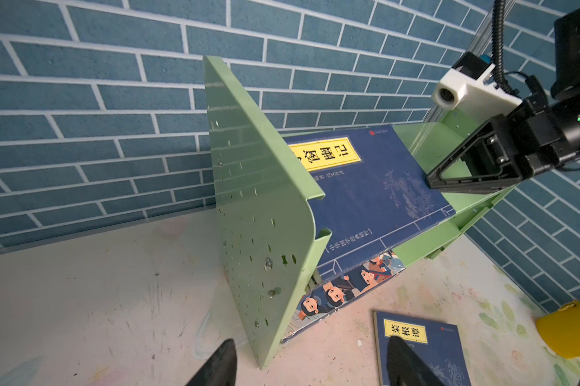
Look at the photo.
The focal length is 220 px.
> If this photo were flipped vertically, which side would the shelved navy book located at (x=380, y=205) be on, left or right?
right
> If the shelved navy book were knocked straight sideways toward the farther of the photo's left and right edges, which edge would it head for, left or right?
left
